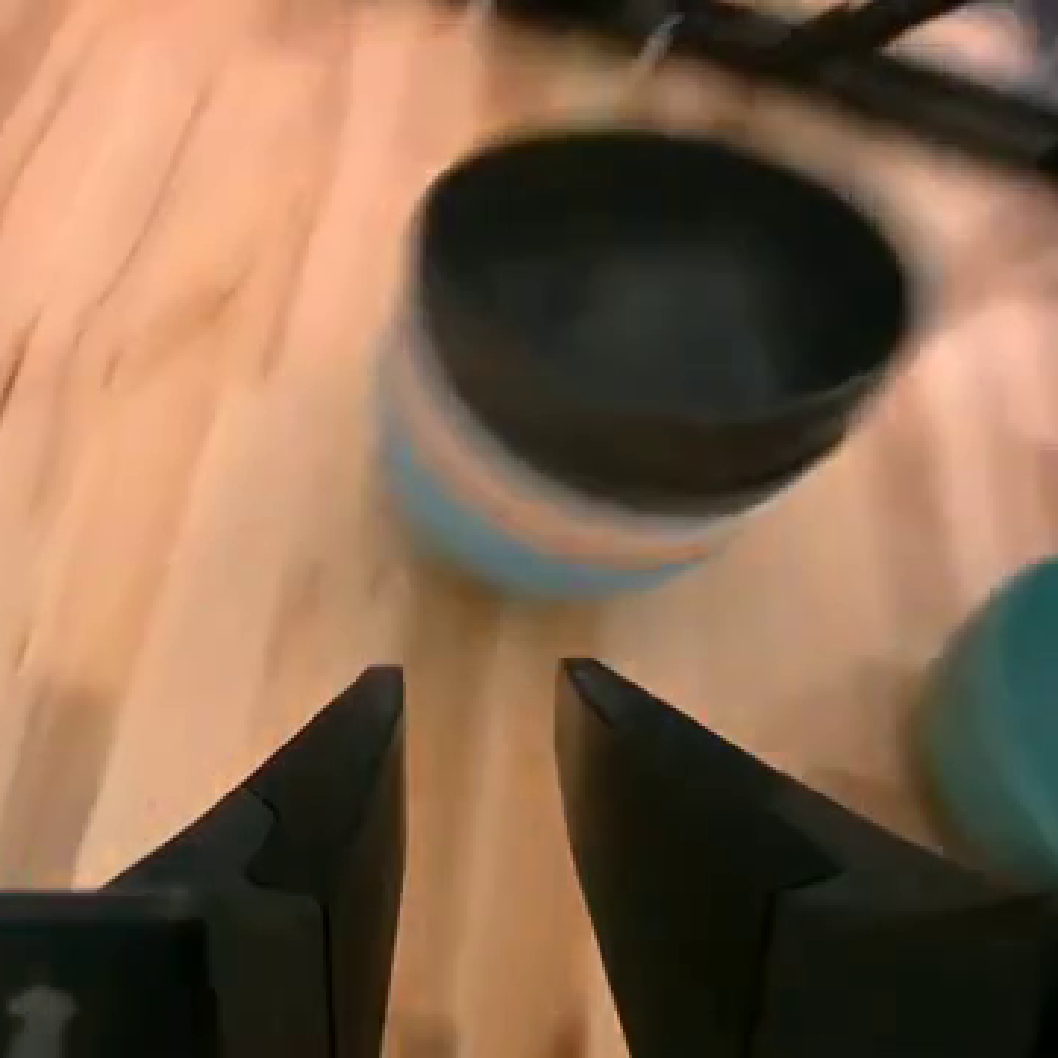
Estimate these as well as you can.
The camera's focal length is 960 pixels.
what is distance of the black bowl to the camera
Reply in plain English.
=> 32.0 cm from the camera.
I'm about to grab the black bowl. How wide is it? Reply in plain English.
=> About 13.3 cm across.
